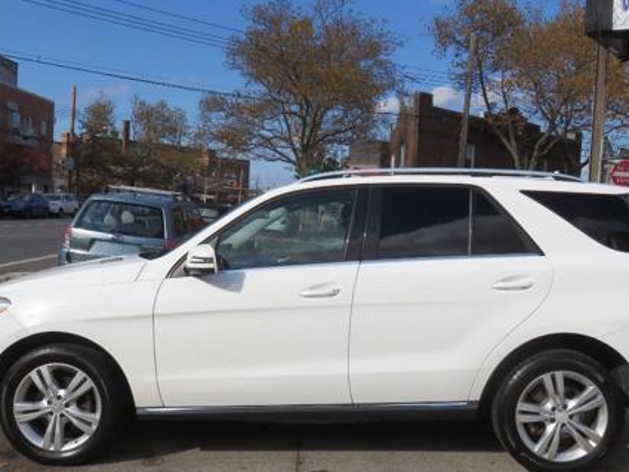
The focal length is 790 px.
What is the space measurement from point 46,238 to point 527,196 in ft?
77.6

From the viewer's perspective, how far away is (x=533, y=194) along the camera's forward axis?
4.81m

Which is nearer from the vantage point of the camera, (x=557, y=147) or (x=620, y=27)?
(x=620, y=27)

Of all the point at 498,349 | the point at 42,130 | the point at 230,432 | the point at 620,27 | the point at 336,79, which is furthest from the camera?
the point at 42,130

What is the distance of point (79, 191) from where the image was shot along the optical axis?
7073cm

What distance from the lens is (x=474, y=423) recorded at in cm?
559

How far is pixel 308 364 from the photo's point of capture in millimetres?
4572

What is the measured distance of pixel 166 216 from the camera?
34.0 ft

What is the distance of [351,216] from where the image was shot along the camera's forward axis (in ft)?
15.6

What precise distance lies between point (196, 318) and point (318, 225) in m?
0.92

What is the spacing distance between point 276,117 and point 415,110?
7.54 m

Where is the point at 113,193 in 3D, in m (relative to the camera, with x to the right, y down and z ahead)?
(-2.81, -0.60, 11.03)

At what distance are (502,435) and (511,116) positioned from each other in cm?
3517

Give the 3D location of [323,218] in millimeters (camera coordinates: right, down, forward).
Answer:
(55, -108, 4791)

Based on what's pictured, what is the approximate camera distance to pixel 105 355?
15.3 ft

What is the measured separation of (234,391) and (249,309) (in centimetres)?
49

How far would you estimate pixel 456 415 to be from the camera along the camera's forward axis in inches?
183

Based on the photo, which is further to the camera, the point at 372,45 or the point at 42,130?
the point at 42,130

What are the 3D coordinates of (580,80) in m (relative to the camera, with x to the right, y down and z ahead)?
(10.83, -6.31, 31.90)

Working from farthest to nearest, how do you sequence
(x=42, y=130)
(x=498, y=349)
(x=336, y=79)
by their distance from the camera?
(x=42, y=130) → (x=336, y=79) → (x=498, y=349)

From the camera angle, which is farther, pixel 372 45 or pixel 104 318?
pixel 372 45

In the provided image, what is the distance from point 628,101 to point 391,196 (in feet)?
100

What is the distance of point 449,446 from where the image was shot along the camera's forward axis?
513 cm
